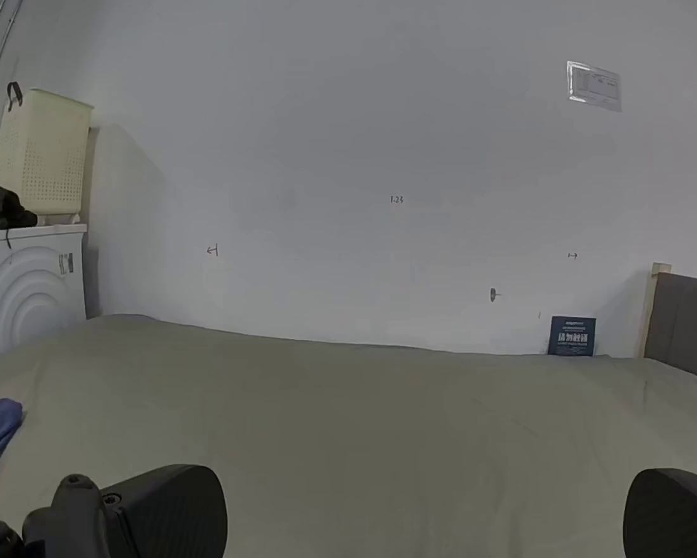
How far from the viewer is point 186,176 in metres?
1.251

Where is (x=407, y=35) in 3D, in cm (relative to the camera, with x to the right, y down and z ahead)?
(15.8, -84.4, 105.3)

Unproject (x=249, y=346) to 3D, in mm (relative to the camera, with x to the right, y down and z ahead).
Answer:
(-301, 195, 1048)

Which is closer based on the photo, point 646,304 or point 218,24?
point 646,304

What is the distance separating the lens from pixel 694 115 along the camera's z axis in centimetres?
85.5

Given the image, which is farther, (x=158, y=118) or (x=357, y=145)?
(x=158, y=118)

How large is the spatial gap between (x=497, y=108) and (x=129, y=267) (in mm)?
1502

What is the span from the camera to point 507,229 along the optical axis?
1066 mm

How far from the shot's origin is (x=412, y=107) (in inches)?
42.52

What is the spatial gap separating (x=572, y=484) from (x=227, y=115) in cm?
142.7

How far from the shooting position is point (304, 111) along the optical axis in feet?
3.760

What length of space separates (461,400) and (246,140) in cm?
107.3

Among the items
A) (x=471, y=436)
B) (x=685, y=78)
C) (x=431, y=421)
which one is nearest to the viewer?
(x=471, y=436)

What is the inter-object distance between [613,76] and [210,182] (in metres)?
1.516

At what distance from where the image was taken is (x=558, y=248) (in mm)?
1037

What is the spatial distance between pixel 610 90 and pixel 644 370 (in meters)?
0.988

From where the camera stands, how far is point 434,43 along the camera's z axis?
104.0 centimetres

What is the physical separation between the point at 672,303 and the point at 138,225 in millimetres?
1949

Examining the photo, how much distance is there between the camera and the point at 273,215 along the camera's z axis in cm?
120.1

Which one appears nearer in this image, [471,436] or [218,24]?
[471,436]

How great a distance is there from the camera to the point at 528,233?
3.455 ft

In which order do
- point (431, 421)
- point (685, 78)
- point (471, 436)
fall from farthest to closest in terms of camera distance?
point (685, 78), point (431, 421), point (471, 436)

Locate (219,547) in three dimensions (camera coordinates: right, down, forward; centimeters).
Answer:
(-4.0, 7.2, 7.9)
